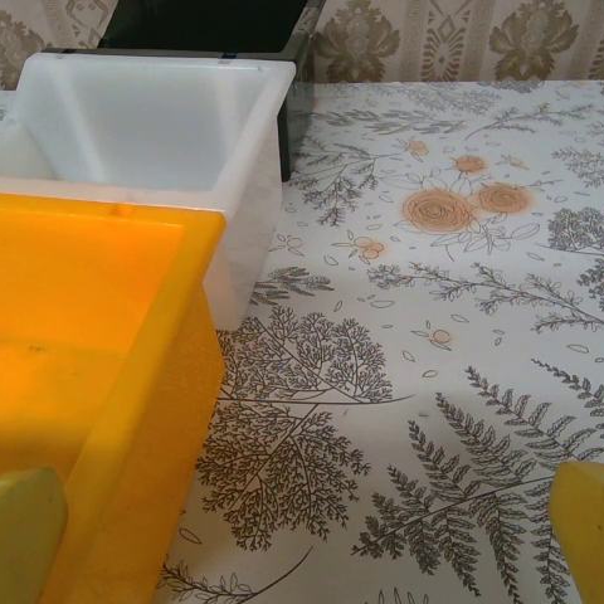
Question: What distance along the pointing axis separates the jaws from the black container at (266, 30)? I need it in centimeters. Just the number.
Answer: 33.3

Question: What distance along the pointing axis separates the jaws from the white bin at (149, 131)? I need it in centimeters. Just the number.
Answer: 21.5

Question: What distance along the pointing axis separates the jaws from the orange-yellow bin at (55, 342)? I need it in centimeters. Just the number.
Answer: 11.9

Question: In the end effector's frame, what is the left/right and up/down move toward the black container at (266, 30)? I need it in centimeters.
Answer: 2.4 left, 10.0 up

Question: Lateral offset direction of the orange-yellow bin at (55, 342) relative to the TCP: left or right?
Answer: left

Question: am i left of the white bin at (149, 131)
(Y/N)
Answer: N.

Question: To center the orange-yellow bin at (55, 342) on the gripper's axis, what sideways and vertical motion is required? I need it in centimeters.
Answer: 10.9 left, 3.6 down

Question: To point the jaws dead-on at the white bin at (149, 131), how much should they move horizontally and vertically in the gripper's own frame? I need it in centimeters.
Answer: 8.4 left, 4.3 up

